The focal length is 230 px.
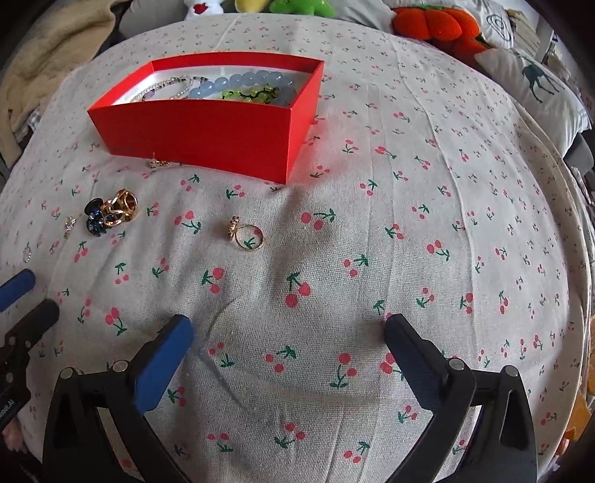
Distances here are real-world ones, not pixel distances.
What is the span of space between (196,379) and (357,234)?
0.113m

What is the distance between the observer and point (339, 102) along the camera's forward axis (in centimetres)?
18.9

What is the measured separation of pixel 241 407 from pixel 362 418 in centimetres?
5.5

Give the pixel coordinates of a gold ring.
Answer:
(248, 236)

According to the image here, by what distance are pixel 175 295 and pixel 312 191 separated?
99 mm

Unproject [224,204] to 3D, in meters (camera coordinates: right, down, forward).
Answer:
(-0.040, -0.028, 0.134)

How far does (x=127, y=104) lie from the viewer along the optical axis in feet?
0.333

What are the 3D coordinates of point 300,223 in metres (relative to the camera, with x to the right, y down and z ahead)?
(0.006, -0.015, 0.128)

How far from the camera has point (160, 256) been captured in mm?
118

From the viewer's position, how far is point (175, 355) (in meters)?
0.082

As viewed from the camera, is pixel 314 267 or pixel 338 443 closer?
pixel 338 443

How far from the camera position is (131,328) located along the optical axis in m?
0.097

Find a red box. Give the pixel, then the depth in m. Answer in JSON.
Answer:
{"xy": [208, 123], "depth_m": 0.111}

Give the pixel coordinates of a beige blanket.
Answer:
(47, 74)

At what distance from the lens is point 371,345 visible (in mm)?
100

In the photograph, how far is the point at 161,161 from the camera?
0.149 metres

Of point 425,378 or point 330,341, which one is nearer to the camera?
point 425,378

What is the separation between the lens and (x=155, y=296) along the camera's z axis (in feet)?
0.354

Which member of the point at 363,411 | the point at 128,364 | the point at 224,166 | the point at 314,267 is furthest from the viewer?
the point at 224,166

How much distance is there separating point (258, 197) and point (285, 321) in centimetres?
7.5
